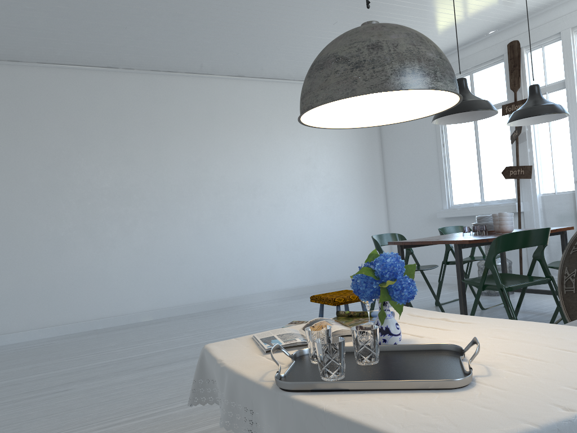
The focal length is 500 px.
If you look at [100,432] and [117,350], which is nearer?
[100,432]

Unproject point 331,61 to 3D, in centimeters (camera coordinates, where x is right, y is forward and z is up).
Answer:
(14, 167, 55)

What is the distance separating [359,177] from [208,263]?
328 cm

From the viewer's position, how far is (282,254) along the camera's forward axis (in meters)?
8.38

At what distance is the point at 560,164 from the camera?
649 cm

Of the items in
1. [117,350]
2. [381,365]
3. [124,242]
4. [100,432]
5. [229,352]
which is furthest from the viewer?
[124,242]

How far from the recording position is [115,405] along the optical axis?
364 centimetres

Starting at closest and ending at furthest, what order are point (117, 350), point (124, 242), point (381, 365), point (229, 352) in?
1. point (381, 365)
2. point (229, 352)
3. point (117, 350)
4. point (124, 242)

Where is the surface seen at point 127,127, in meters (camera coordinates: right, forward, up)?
(-2.34, 7.26, 1.42)

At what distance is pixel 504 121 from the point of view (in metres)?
7.18

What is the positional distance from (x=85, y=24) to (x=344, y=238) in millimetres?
5314

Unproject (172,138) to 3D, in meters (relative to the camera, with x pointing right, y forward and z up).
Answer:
(-1.75, 7.57, 1.32)

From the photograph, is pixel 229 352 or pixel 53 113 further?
pixel 53 113

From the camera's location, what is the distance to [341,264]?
29.3ft

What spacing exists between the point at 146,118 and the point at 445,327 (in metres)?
6.31

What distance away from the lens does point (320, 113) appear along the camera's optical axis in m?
2.07

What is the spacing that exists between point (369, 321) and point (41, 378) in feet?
12.1

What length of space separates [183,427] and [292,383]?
1.96 metres

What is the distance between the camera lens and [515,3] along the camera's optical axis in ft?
20.2

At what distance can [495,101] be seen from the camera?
286 inches

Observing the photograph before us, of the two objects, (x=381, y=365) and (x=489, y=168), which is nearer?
(x=381, y=365)

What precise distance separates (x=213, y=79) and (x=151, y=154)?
5.25 ft

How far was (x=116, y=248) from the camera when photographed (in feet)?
23.3
